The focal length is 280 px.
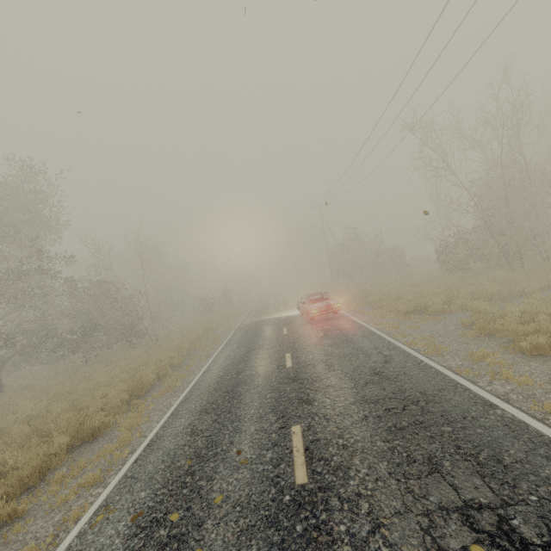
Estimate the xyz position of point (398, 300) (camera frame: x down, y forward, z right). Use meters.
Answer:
(1.35, 14.67, 6.53)

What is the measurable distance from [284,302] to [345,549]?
84.6ft

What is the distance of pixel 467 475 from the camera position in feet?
11.5

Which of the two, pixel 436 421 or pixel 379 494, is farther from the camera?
pixel 436 421

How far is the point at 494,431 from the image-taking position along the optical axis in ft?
13.7

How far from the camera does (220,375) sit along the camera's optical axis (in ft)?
32.6

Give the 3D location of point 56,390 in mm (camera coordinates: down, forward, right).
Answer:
(5524, 13242, -10532)

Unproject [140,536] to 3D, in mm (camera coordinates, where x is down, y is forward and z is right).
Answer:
(3586, 3781, -1849)

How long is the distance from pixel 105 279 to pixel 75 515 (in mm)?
21617

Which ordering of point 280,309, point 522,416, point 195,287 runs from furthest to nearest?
point 195,287 > point 280,309 > point 522,416

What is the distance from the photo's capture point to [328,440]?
188 inches

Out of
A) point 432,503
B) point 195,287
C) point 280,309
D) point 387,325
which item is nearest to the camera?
point 432,503

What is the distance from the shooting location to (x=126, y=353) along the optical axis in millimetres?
20312

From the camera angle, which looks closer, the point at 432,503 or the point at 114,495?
the point at 432,503

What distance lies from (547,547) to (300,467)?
9.07 feet

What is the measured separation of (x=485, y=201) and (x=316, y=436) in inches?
869

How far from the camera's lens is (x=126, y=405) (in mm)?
9812

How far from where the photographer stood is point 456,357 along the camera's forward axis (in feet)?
24.1

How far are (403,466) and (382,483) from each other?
431mm

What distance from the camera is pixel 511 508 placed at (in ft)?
9.75

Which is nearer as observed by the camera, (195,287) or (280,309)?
(280,309)
